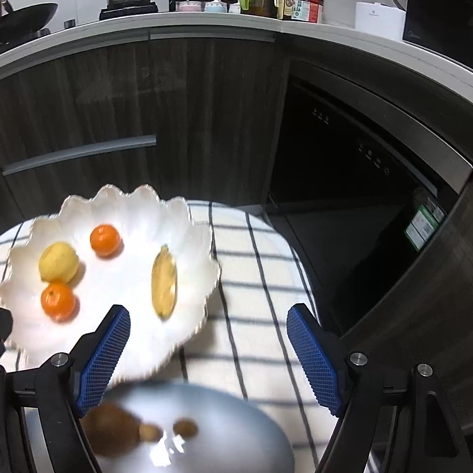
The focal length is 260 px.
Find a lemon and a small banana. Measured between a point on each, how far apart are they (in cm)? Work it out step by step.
Lemon: pixel (59, 262), depth ~ 28.6 cm
Small banana: pixel (164, 281), depth ~ 29.9 cm
Gap in the image plane ~ 14.0 cm
Depth gap = 29.9 - 28.6 = 1.3 cm
Distance = sqrt(gap in the image plane**2 + depth gap**2) = sqrt(14.0**2 + 1.3**2) = 14.1 cm
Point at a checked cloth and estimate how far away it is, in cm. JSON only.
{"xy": [266, 285], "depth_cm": 33.6}
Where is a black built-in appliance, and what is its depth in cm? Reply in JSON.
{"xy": [348, 186], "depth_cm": 49.3}
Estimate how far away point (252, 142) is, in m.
0.827
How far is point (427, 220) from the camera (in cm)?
28.9
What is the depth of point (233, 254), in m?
0.371
